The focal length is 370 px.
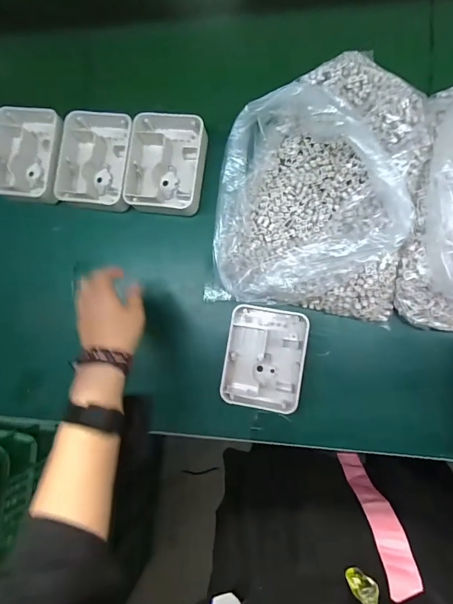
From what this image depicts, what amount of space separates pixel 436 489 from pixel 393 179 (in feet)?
1.477

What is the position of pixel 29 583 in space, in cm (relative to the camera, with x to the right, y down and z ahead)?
(-14.7, 20.9, 27.6)

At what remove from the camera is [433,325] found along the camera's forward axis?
0.458m

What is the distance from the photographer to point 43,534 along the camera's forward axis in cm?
29.8

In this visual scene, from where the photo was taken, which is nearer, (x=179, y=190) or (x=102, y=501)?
(x=102, y=501)

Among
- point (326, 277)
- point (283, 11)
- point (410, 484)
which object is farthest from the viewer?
point (283, 11)

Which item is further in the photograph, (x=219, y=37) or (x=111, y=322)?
(x=219, y=37)

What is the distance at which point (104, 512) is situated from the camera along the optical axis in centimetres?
34.1

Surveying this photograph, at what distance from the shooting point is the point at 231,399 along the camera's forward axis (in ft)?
1.567

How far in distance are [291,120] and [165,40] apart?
1.650ft

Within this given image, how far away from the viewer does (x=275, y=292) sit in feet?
1.530

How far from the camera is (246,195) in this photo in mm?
472

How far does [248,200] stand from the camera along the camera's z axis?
0.482 meters

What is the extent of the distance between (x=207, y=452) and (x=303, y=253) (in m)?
0.353

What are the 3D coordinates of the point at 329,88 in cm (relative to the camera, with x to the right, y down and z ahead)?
(12.9, -26.6, 46.3)

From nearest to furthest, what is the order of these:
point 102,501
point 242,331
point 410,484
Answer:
point 102,501
point 242,331
point 410,484

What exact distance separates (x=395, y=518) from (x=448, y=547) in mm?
104

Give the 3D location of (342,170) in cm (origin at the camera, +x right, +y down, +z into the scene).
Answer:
(14.8, -16.6, 47.0)

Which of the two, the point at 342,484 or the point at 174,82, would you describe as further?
the point at 174,82

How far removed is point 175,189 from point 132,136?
0.088 metres

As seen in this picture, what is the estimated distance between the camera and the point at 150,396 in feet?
1.833

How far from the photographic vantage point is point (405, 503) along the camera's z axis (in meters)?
0.549

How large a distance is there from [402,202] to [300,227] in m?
0.122
